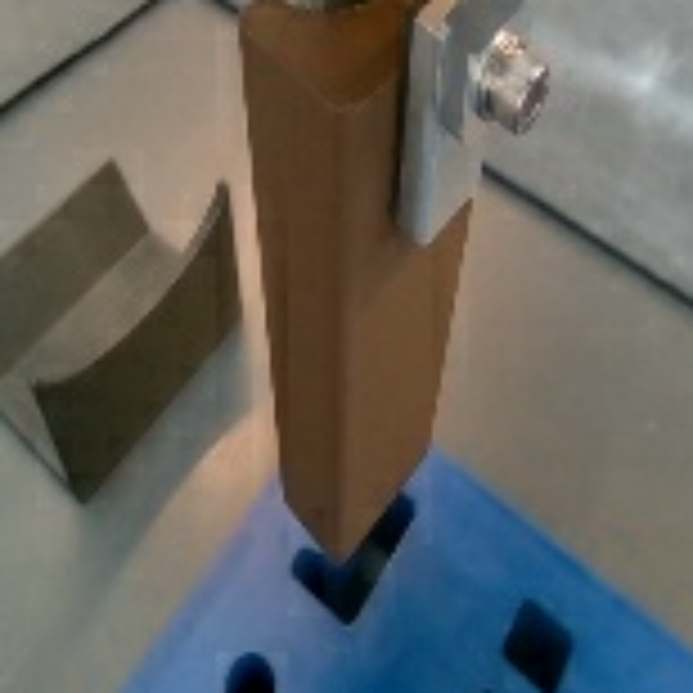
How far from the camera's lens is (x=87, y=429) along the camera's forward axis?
1.088 ft

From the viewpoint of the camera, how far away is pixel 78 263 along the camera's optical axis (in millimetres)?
402

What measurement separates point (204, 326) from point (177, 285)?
0.039m

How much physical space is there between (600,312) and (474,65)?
0.325 m

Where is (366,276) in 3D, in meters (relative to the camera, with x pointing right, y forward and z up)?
(0.004, 0.153, 0.012)

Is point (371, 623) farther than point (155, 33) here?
No

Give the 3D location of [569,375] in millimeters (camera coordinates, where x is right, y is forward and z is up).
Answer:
(124, 394, -12)

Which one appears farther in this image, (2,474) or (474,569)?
(2,474)

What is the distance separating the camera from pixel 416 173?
0.136m

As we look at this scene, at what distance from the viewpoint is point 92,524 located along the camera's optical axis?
0.347m

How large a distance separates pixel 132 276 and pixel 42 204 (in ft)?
0.290

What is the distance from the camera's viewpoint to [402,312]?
0.175 m

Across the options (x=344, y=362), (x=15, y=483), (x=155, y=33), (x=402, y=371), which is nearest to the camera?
(x=344, y=362)

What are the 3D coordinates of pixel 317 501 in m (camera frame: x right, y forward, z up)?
(-0.009, 0.217, -0.035)

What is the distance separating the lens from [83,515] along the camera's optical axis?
13.74 inches

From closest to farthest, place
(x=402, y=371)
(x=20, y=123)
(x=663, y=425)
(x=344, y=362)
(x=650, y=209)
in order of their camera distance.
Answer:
(x=344, y=362)
(x=402, y=371)
(x=663, y=425)
(x=650, y=209)
(x=20, y=123)

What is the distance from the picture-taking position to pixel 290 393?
193 millimetres

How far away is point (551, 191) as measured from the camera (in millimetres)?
452

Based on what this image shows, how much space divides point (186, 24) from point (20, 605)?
0.361 m

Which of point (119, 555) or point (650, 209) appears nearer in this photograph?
point (119, 555)

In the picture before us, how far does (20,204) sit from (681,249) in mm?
414

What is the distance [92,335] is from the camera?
1.293 ft

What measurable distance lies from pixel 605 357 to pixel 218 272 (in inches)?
8.62
